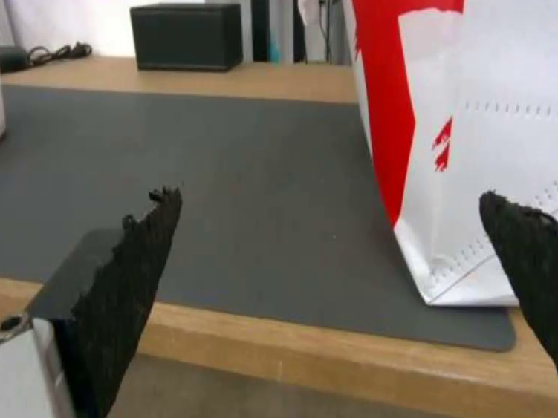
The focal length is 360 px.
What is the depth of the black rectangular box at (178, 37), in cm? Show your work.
Physical span: about 22.2 cm
Edges: (134, 37), (241, 37)
Span in the image = 241 - 134 = 107 px
Depth = focal length * physical span / span in the image = 360 * 22.2 / 107 = 74.7 cm
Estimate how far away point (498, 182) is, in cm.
20.9
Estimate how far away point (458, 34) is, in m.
0.193
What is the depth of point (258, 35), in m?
0.968
